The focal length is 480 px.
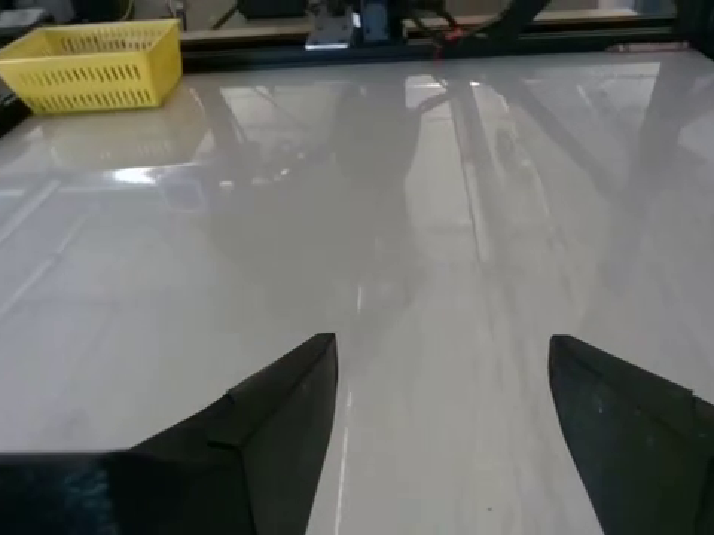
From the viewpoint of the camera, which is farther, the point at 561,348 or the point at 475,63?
the point at 475,63

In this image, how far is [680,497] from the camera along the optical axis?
6.0 centimetres

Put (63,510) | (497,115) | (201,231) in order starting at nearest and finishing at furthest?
(63,510) → (201,231) → (497,115)

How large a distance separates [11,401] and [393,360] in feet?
0.61

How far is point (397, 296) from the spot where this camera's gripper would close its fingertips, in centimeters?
16.3

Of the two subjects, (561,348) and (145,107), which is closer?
(561,348)

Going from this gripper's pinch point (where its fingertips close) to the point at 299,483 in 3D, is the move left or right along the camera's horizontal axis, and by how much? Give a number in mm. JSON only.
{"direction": "left", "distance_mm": 30}

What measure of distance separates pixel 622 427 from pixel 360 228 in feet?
0.84

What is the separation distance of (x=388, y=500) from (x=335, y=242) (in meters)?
0.17

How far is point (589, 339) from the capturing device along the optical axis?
0.763 ft

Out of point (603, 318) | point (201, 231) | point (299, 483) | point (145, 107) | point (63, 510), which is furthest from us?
point (145, 107)

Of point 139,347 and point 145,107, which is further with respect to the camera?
point 145,107

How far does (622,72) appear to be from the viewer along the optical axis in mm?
481

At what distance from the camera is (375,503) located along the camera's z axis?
0.19 metres

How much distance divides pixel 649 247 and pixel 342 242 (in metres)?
0.19

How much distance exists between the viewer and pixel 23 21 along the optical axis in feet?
11.82

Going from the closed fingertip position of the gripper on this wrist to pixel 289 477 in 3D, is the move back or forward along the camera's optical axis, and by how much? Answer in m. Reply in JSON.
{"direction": "back", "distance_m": 0.033}

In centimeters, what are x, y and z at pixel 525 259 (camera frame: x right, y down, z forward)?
(10.2, -0.5, 28.3)

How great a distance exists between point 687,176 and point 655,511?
0.35 metres

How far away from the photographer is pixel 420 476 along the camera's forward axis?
192 millimetres

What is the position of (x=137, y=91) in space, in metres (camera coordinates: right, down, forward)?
(-0.218, -0.176, 0.502)

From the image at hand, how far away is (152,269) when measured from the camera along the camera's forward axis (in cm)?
31.1

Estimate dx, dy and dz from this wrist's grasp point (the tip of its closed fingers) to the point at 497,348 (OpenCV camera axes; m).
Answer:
(0.050, 0.020, 0.127)

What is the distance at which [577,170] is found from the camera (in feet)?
1.15

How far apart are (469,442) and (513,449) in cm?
1.9

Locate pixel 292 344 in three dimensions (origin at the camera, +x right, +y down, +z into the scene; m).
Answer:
(-0.033, 0.040, 0.253)

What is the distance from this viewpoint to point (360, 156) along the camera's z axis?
394mm
